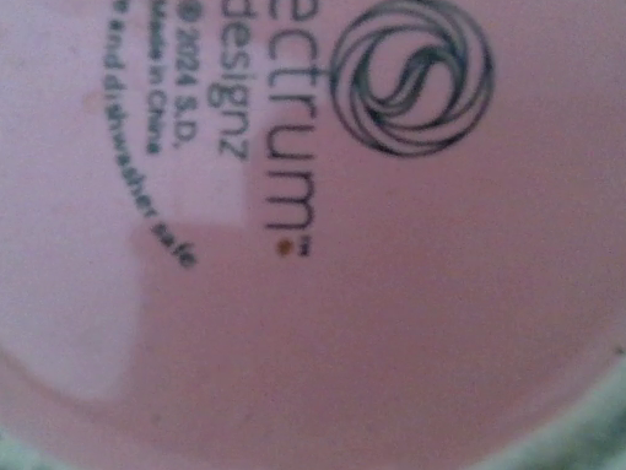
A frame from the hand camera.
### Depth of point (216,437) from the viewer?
About 3.8 centimeters

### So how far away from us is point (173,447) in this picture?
About 3.8 centimeters

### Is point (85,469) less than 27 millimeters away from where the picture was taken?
No

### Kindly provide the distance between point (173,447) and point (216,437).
About 0.4 centimeters

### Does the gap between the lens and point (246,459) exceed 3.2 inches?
No

